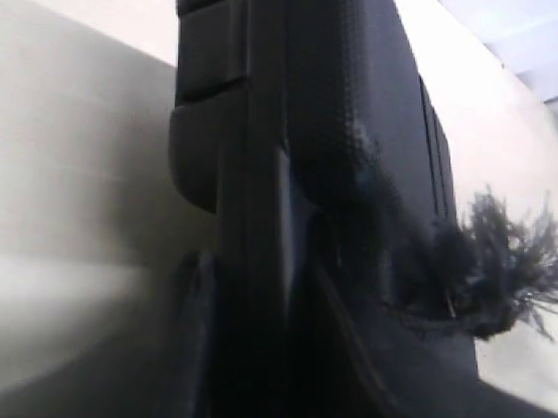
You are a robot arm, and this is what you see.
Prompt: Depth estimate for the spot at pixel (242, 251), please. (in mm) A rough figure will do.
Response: 102 mm

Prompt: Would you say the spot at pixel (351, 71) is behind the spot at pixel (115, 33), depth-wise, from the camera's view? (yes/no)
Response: No

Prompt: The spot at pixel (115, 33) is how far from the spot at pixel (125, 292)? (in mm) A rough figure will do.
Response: 111 mm

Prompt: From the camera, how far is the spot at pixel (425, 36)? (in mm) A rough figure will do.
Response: 505 mm

